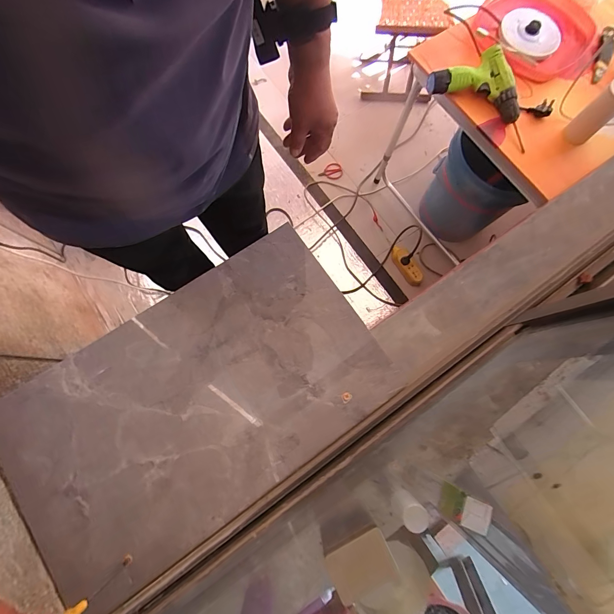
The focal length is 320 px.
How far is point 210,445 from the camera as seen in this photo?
0.506m

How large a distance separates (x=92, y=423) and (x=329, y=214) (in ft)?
3.586

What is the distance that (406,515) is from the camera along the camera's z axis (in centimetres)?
39.1

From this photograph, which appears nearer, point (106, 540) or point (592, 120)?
point (106, 540)

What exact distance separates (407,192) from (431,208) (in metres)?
0.319

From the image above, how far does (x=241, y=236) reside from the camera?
757mm

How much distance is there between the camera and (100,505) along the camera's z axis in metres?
0.479

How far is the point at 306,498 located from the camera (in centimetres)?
41.8

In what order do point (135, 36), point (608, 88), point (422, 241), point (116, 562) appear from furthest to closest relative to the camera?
point (422, 241) > point (608, 88) > point (116, 562) > point (135, 36)

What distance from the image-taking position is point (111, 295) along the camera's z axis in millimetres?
1146

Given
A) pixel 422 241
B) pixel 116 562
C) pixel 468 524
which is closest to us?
pixel 468 524

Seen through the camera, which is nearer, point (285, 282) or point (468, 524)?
point (468, 524)

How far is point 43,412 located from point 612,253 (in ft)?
3.379

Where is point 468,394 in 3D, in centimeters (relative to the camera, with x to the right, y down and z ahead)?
(28.9, 15.7, 56.9)

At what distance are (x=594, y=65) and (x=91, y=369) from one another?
53.82 inches

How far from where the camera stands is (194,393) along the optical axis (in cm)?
52.8

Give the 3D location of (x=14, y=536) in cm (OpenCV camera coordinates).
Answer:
(-41.4, 32.5, 45.0)

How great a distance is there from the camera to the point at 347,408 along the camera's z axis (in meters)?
0.526

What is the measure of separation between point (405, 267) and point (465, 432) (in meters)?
0.788

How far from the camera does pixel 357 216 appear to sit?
1317mm

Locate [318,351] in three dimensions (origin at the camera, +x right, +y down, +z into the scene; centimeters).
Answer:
(1.9, 7.7, 55.1)

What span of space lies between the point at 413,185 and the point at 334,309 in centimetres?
115.7
